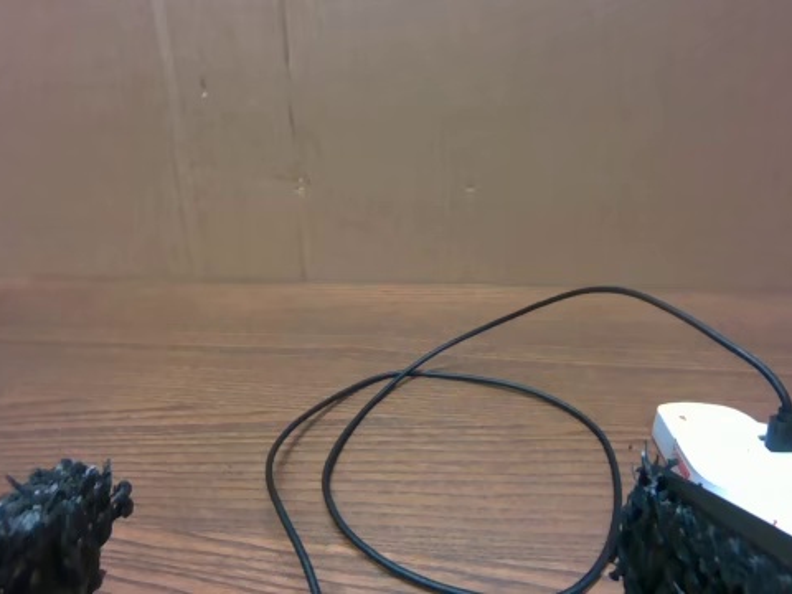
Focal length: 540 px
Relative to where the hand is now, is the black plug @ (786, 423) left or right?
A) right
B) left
A
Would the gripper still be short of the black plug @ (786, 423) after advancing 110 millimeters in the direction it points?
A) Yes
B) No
A
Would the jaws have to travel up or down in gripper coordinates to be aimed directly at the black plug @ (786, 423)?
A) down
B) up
A
